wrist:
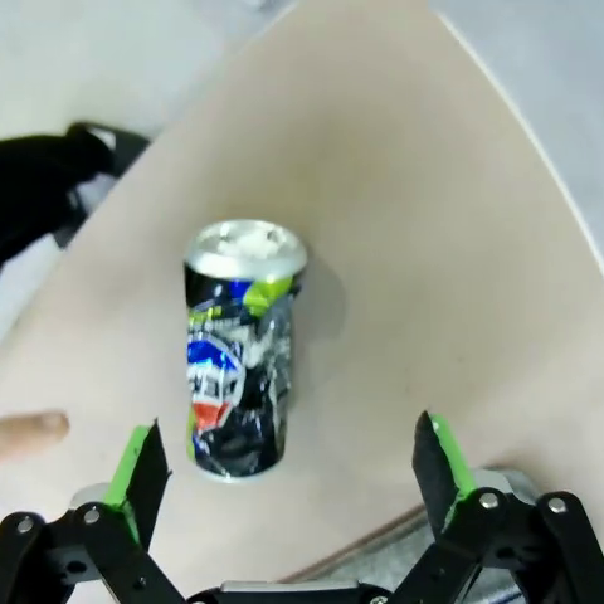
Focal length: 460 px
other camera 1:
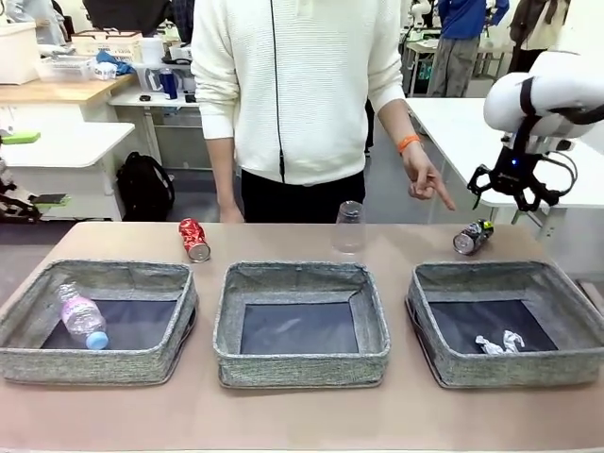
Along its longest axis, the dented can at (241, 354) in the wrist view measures 121 mm.
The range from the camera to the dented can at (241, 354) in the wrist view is 188 mm.
